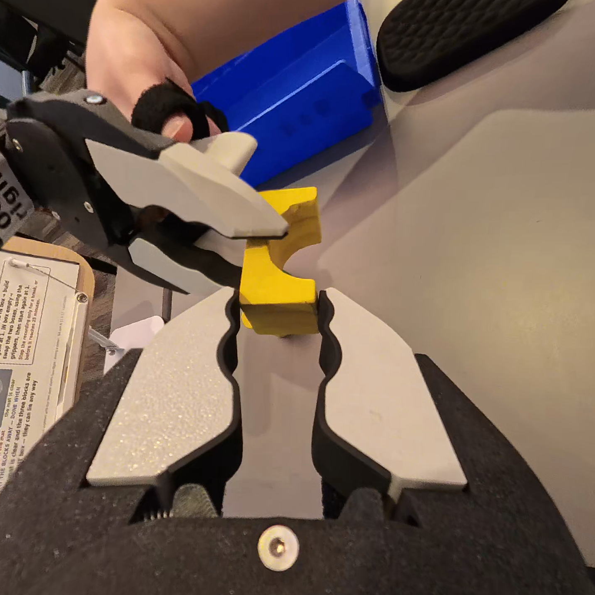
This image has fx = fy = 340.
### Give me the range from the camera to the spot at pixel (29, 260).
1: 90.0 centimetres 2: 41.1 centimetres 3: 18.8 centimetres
2: 41.1 centimetres

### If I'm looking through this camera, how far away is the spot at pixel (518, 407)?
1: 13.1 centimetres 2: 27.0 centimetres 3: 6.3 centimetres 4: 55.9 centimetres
2: 27.0 centimetres

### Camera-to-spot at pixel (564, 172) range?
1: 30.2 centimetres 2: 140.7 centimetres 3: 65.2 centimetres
1: 30.2 centimetres

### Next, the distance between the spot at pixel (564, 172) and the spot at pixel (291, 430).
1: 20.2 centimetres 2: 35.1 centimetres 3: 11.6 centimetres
2: 35.1 centimetres

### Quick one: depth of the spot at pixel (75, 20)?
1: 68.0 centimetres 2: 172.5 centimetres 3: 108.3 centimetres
3: 108.3 centimetres

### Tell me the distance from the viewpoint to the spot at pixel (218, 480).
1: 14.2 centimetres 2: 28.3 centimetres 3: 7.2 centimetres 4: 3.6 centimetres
3: 7.2 centimetres

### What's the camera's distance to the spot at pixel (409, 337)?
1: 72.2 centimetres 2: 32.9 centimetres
2: 32.9 centimetres

